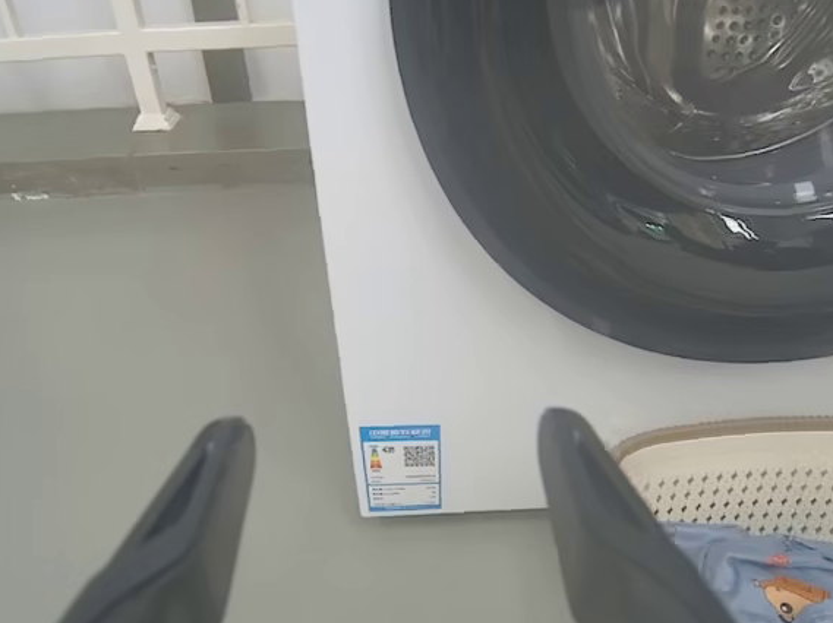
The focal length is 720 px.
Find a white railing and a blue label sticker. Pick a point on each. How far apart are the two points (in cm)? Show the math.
White railing: pixel (133, 41), depth ≈ 109.4 cm
Blue label sticker: pixel (400, 451), depth ≈ 56.6 cm
Gap in the image plane ≈ 66.9 cm
Depth gap = 109.4 - 56.6 = 52.8 cm
Straight-line distance = sqrt(gap in the image plane^2 + depth gap^2) = sqrt(66.9^2 + 52.8^2) = 85.2 cm
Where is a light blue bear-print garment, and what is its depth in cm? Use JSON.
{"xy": [830, 619], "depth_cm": 45.2}
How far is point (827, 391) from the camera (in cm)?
55.1
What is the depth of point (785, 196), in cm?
47.7
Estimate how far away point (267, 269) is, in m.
0.974
